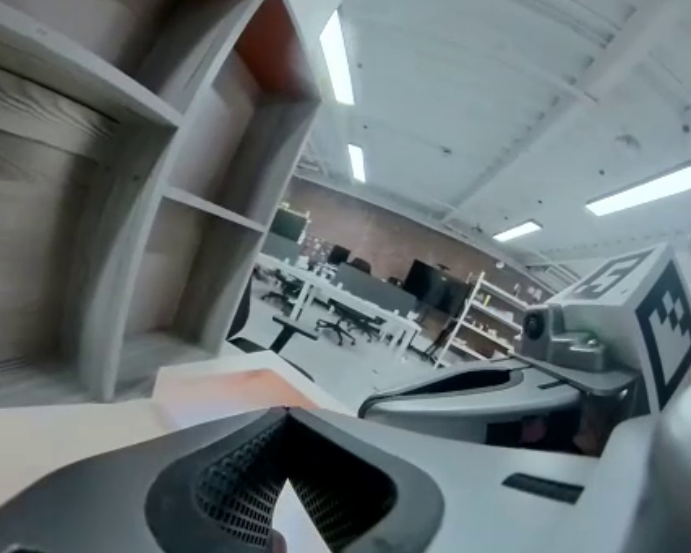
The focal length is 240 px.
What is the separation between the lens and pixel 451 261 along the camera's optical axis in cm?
491.4

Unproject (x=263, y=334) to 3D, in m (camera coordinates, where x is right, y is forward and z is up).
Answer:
(-0.857, 2.455, -0.630)

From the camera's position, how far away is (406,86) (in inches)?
87.73

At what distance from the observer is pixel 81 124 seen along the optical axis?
13.9cm

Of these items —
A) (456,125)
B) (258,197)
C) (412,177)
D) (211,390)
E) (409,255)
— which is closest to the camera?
(211,390)

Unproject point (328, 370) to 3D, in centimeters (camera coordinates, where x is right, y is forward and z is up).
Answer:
(-15.6, 252.9, -100.9)

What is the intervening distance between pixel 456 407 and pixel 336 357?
2937 mm

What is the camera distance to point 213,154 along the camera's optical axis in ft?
1.23

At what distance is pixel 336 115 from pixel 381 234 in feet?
8.01

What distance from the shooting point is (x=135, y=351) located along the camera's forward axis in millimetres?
304

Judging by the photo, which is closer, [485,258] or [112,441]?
[112,441]

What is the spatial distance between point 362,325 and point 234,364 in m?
3.58

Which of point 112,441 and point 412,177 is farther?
point 412,177

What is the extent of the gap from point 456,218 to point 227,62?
5.08m

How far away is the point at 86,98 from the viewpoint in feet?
0.38

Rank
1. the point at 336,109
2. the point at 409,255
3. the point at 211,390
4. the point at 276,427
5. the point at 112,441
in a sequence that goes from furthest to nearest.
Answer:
the point at 409,255 → the point at 336,109 → the point at 211,390 → the point at 112,441 → the point at 276,427

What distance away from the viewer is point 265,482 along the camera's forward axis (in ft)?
0.25

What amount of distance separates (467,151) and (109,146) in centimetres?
355.1

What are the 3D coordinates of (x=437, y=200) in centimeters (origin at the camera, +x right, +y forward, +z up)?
(176.5, 463.0, 143.0)

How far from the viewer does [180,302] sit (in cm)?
44.4

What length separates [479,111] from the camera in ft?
7.08

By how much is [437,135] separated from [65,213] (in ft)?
11.43
